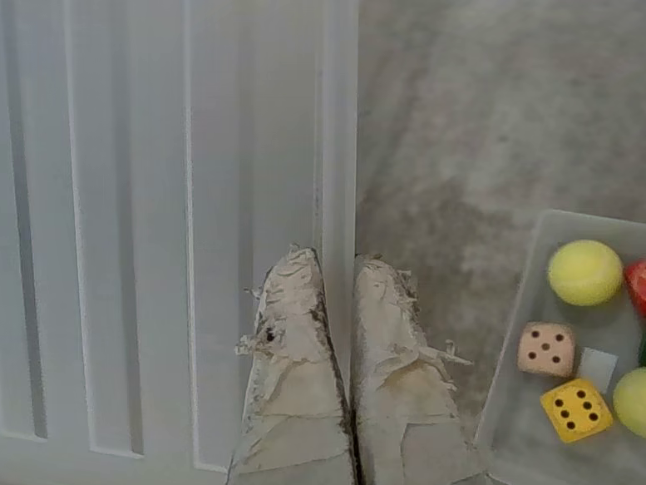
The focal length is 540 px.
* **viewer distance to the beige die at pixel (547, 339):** 21.2in
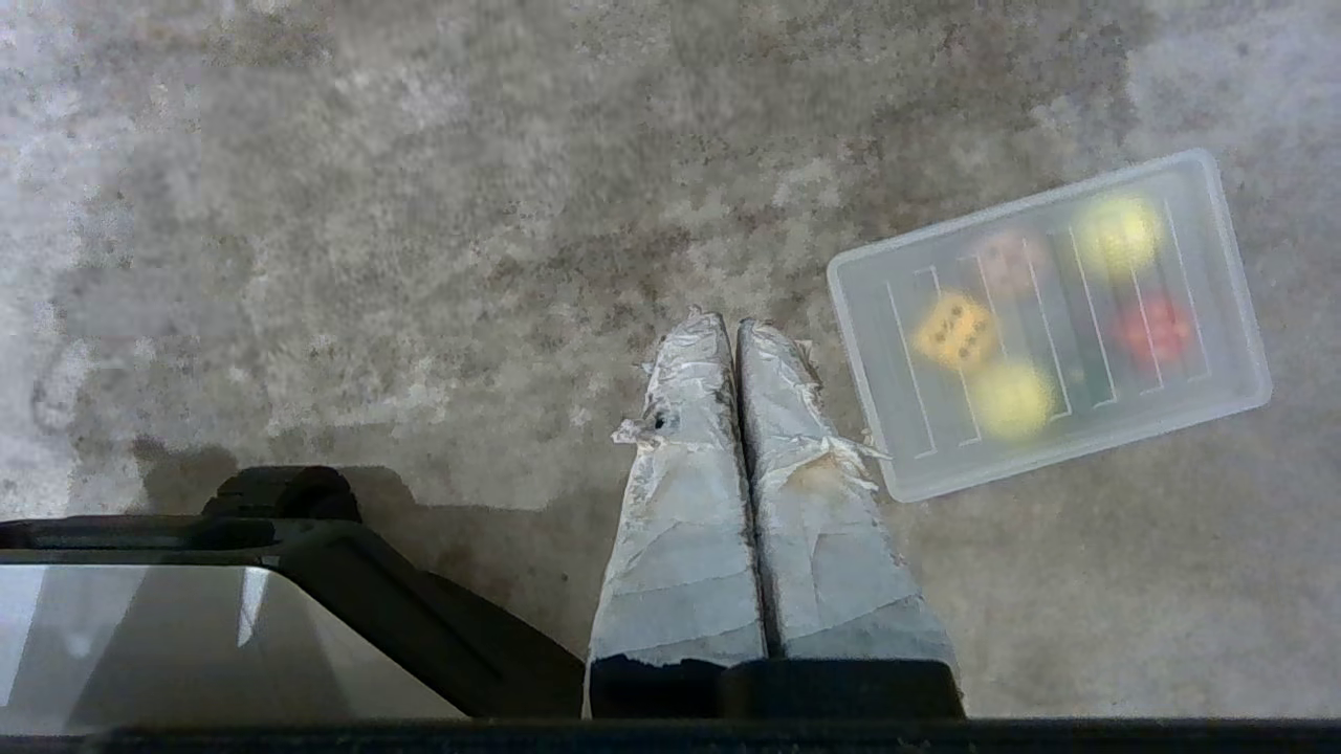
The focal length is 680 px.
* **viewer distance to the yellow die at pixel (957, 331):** 19.7in
